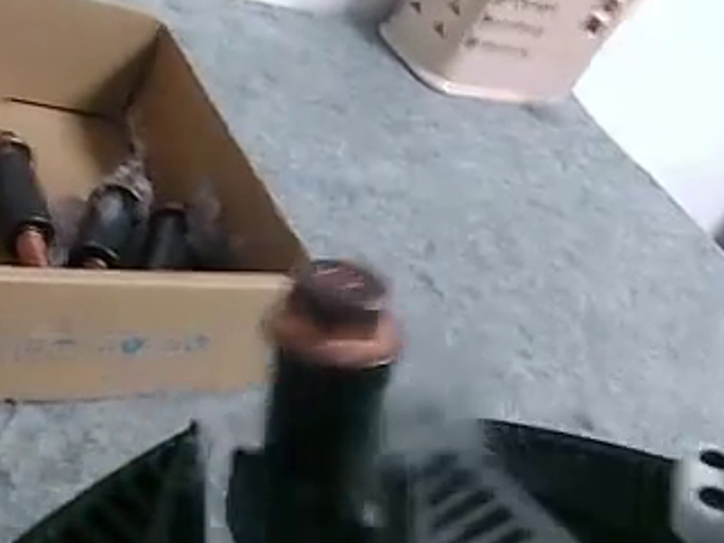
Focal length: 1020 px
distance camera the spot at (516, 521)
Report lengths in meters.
around 0.114 meters
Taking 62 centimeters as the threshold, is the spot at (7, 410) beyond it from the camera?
no
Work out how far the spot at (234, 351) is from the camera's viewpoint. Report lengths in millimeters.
around 321 millimeters
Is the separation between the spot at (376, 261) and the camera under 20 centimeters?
no
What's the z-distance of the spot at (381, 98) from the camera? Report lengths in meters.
around 0.595 meters
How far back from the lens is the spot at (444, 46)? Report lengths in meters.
around 0.636 meters
